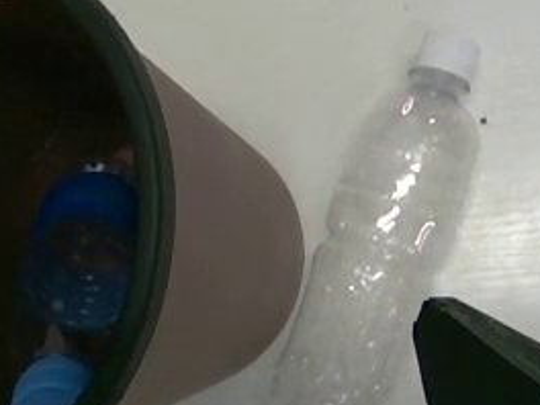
Give me the range from the camera to the spot at pixel (536, 371). A rough figure will do. roughly 4 inches
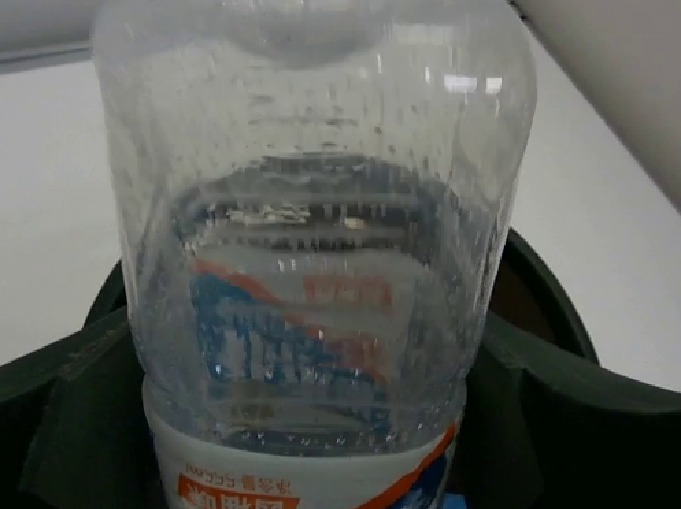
Give me the range from the camera to the spot at pixel (555, 412). A rough figure will do. roughly 3 inches
